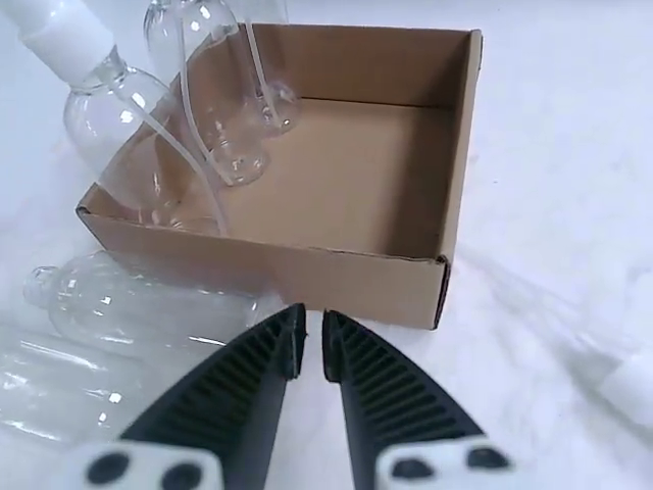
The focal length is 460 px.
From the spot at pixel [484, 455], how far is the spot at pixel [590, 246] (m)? 0.185
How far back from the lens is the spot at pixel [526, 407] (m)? 0.188
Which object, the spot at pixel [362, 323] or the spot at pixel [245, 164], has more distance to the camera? spot at pixel [245, 164]
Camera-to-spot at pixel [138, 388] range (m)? 0.206
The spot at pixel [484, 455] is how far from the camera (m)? 0.078
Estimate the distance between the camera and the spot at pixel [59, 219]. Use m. 0.269
